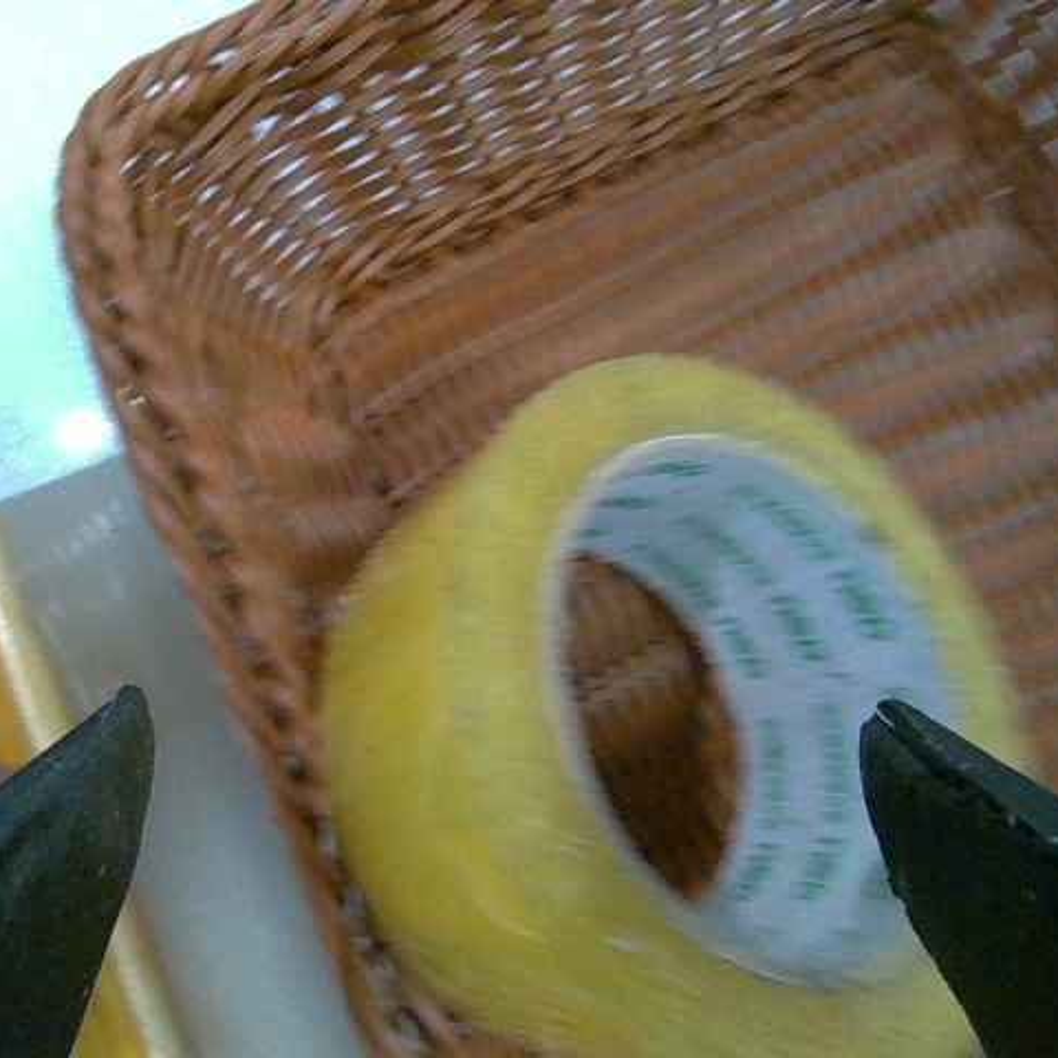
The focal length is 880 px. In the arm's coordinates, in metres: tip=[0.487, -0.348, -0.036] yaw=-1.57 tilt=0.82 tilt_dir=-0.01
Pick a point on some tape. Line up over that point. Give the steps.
Tape: at (452, 759)
Going straight down, the gripper lands at: (474, 741)
Gap right in the image ≈ -0.003 m
Gap up in the image ≈ -0.002 m
Image right, in the arm's axes = (cos(yaw), sin(yaw)) = (cos(-1.57), sin(-1.57)) = (0.001, -1.000)
Image up, in the arm's axes = (-sin(yaw), cos(yaw)) = (1.000, 0.001)
Move = gap right × image right + gap up × image up = -0.003 × (0.001, -1.000) + (-0.002) × (1.000, 0.001) = (-0.002, 0.003) m
New position = tip + move = (0.487, -0.348) + (-0.002, 0.003) = (0.485, -0.345) m
Length of the move = √((-0.002)² + 0.003²) = 0.004 m
Already lined up (within 0.02 m)? 0.004 < 0.02, so yes
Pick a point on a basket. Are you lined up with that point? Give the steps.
Basket: at (265, 285)
Going straight down, the gripper lands at: (474, 741)
Gap right in the image ≈ -0.045 m
Gap up in the image ≈ 0.113 m
Image right, in the arm's axes = (cos(yaw), sin(yaw)) = (cos(-1.57), sin(-1.57)) = (0.001, -1.000)
Image up, in the arm's axes = (-sin(yaw), cos(yaw)) = (1.000, 0.001)
Move = gap right × image right + gap up × image up = -0.045 × (0.001, -1.000) + 0.113 × (1.000, 0.001) = (0.113, 0.045) m
New position = tip + move = (0.487, -0.348) + (0.113, 0.045) = (0.600, -0.303) m
Length of the move = √(0.113² + 0.045²) = 0.122 m
Lined up (within 0.02 m)? 0.122 ≥ 0.02, so no
